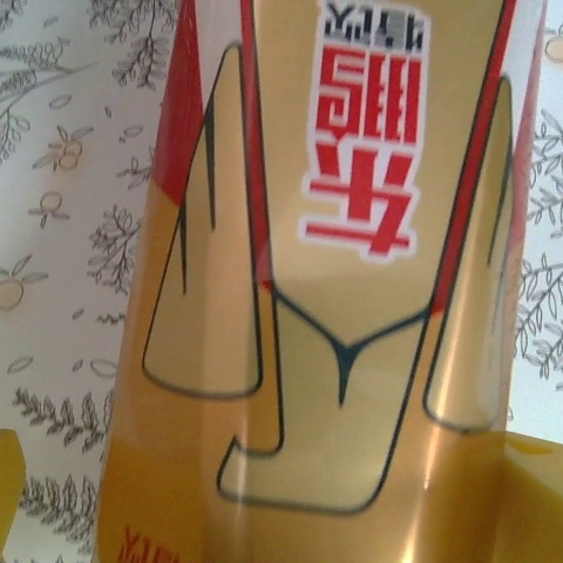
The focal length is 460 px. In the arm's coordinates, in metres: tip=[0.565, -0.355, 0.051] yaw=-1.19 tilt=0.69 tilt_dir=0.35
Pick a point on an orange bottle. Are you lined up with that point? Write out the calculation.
Orange bottle: at (317, 292)
Where the gripper would land if lowered straight down: (235, 449)
Gap right in the image ≈ 0.009 m
Gap up in the image ≈ 0.023 m
Image right, in the arm's axes = (cos(yaw), sin(yaw)) = (cos(-1.19), sin(-1.19)) = (0.372, -0.928)
Image up, in the arm's axes = (-sin(yaw), cos(yaw)) = (0.928, 0.372)
Move = gap right × image right + gap up × image up = 0.009 × (0.372, -0.928) + 0.023 × (0.928, 0.372) = (0.025, 0.000) m
Target = tip + move = (0.565, -0.355) + (0.025, 0.000) = (0.590, -0.355) m
Distance to move = √(0.025² + 0.000²) = 0.025 m
Lined up (within 0.02 m)? 0.025 ≥ 0.02, so no
